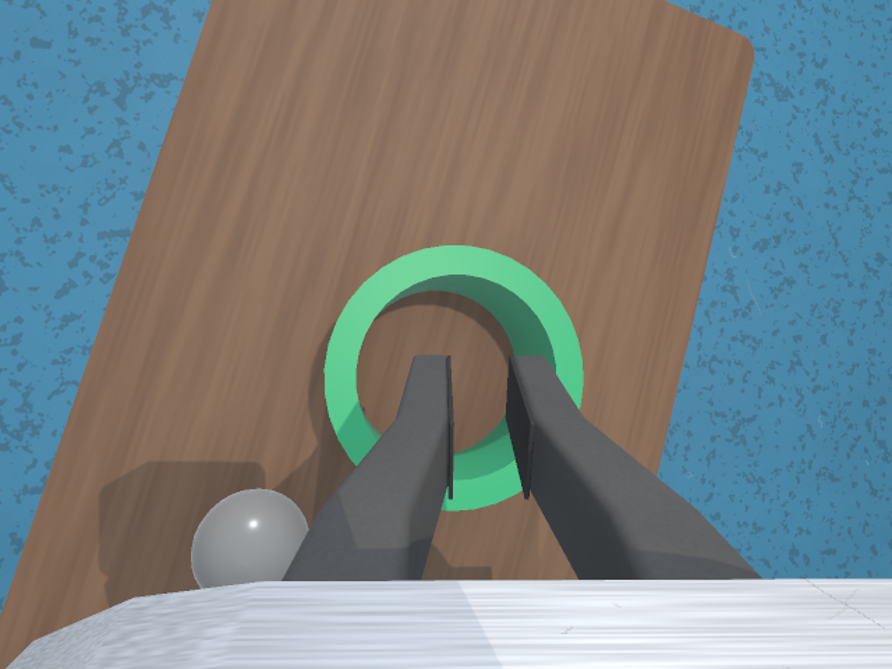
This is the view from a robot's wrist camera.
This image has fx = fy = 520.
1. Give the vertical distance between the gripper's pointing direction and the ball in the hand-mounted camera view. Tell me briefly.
Looks like 74 mm down.
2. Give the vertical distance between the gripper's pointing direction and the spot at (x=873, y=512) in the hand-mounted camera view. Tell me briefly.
Looks like 133 mm down.
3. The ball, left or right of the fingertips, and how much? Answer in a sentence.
My estimate is 78 mm to the left.
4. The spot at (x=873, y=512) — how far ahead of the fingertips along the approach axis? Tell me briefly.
About 110 mm, forward only.
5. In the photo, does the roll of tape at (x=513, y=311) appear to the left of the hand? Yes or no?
no
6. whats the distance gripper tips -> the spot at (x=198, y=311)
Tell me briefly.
About 147 mm from the spot at (x=198, y=311).
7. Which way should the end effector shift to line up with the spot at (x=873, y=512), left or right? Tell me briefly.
right
